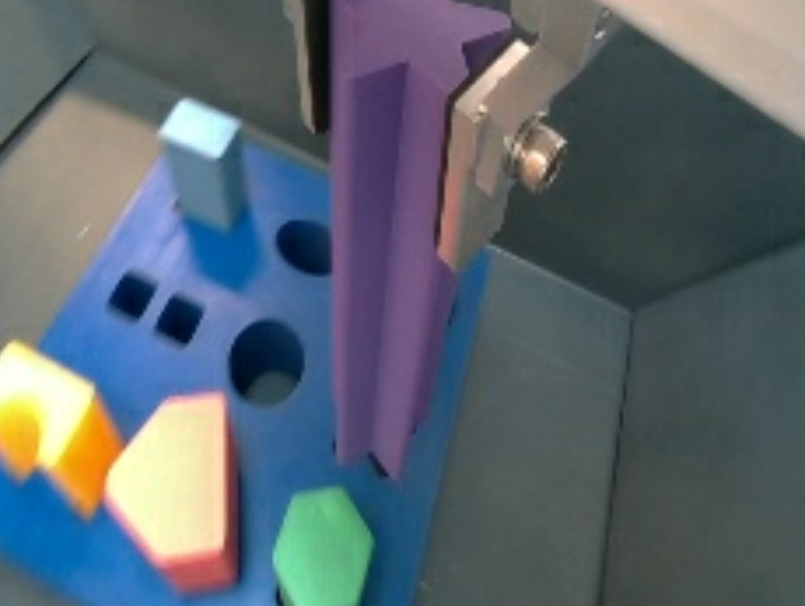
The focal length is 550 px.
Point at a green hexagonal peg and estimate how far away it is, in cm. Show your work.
Pixel: (323, 548)
Opposite edges: (273, 557), (365, 578)
Size in pixels = √((365 - 273)² + (578 - 557)²) = 94 px
True size ≈ 3.7 cm
Distance = focal length × true size / size in pixels = 550 × 3.7 / 94 = 21.6 cm
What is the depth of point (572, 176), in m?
0.378
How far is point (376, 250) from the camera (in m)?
0.156
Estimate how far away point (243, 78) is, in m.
0.450
